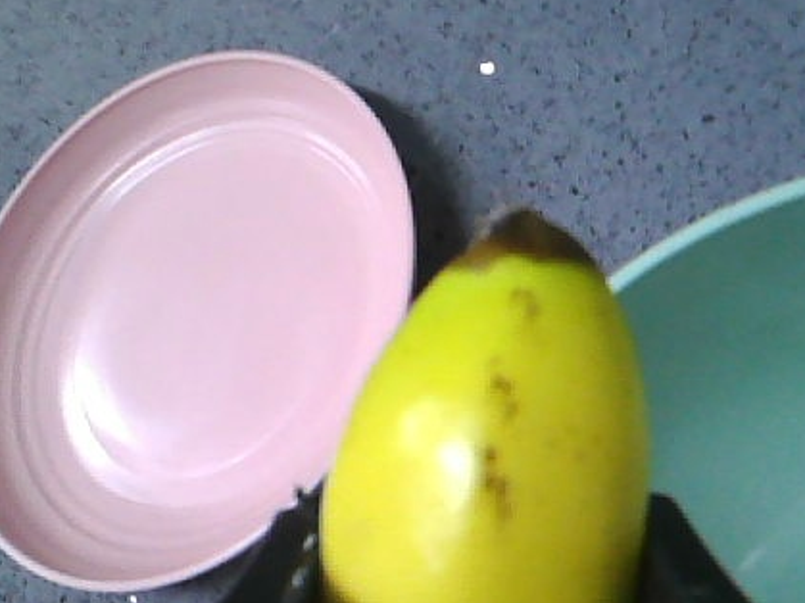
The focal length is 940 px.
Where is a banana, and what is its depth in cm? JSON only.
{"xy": [487, 496], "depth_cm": 8.7}
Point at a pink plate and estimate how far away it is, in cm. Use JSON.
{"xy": [187, 294], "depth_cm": 36.1}
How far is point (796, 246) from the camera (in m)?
0.19
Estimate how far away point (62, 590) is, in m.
0.34
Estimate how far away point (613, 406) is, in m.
0.10
